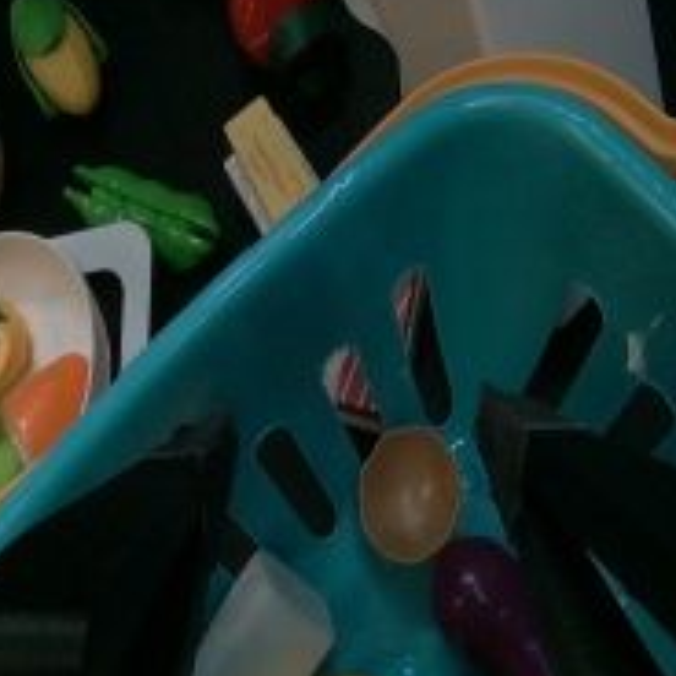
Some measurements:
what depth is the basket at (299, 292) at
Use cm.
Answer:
~17.8 centimetres
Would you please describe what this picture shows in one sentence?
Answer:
The picture shows a dark gripper reaching into a slotted plastic basket that holds a few items, with toy food and dishes scattered on a black surface around it.
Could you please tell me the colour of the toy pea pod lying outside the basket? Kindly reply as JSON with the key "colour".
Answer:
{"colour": "green"}
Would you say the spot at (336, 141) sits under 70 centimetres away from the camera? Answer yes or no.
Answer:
yes
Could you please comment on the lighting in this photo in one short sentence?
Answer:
The photo is dimly lit, with dark shadows in places.
